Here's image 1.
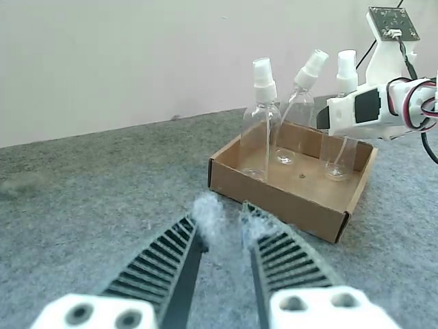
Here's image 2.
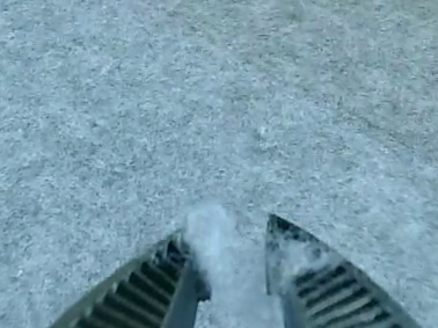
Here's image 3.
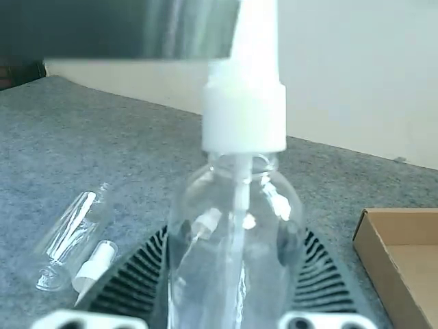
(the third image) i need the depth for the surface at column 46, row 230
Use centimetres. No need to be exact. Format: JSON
{"value_cm": 29}
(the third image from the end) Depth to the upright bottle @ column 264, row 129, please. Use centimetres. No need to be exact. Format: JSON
{"value_cm": 34}
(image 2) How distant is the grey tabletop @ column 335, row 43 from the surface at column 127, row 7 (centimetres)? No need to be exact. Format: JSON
{"value_cm": 12}
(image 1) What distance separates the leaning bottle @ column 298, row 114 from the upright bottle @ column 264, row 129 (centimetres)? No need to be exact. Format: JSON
{"value_cm": 7}
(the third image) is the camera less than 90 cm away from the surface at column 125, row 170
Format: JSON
{"value": true}
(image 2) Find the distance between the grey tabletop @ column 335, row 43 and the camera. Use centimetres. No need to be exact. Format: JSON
{"value_cm": 26}
